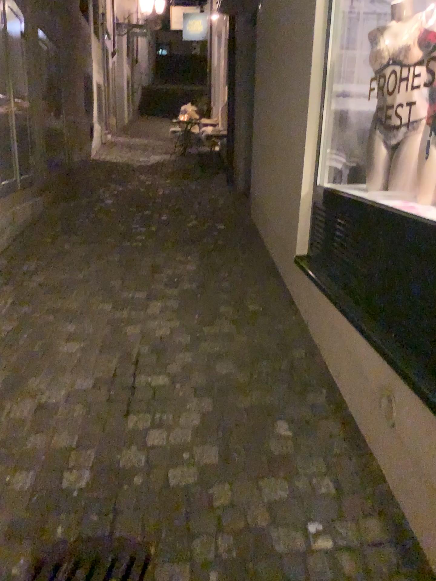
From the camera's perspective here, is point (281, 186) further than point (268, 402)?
Yes

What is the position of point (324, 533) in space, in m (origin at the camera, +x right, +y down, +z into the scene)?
(0.35, 0.81, 1.57)

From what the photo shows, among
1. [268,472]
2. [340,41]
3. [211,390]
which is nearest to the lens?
[268,472]

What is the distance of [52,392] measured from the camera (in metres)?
2.28

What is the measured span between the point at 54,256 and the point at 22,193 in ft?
3.08

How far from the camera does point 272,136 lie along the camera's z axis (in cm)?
414

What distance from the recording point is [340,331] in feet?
7.21

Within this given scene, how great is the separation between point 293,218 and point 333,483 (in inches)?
73.8

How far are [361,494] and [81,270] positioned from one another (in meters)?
2.76

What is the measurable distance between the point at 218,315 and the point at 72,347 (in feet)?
3.06

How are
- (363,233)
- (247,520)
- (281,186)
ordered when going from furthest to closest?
(281,186)
(363,233)
(247,520)

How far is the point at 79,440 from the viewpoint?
199 cm

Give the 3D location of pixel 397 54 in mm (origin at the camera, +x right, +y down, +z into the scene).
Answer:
(834, -1063, 2230)

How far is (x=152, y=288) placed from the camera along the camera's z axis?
3561mm

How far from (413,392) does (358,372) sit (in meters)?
0.40

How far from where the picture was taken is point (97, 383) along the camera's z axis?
238cm

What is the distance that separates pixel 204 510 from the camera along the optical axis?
1674 mm

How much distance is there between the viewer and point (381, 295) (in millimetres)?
1942

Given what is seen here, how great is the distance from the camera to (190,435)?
203 centimetres

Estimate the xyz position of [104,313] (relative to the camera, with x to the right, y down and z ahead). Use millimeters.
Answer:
(-731, 189, 3129)

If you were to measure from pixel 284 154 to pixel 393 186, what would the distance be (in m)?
1.09

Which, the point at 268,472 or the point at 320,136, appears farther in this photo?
the point at 320,136

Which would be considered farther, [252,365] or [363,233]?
[252,365]
